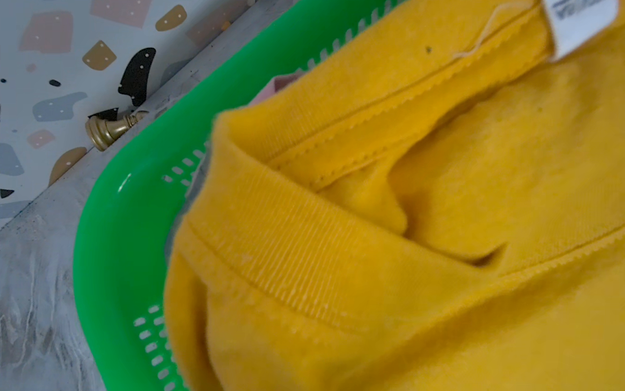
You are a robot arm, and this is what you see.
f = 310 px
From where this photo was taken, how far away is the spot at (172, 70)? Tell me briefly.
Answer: 10.9 inches, roughly.
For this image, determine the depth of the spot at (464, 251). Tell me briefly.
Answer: It's 3.7 inches away.
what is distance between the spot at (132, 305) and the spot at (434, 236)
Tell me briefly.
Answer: 6.1 inches or so.
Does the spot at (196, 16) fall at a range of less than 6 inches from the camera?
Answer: no
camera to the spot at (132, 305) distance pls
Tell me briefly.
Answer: The depth is 6.2 inches.
